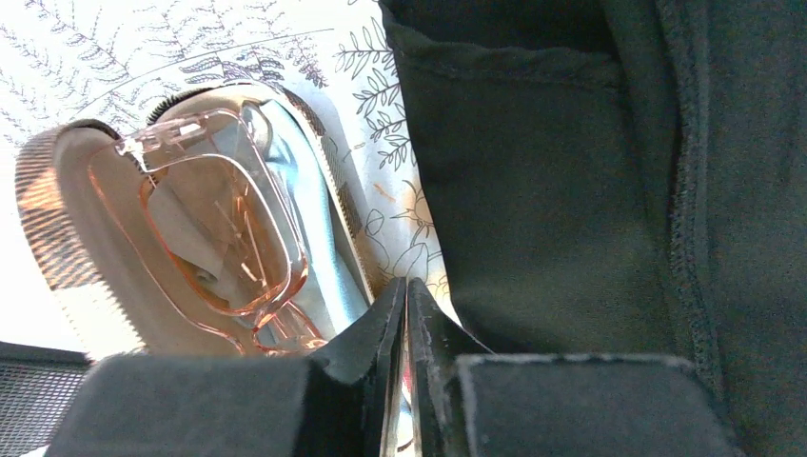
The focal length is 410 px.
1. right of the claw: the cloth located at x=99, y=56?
No
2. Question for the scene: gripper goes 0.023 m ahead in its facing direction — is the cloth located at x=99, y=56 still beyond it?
Yes
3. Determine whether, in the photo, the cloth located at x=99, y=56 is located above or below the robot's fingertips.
Above
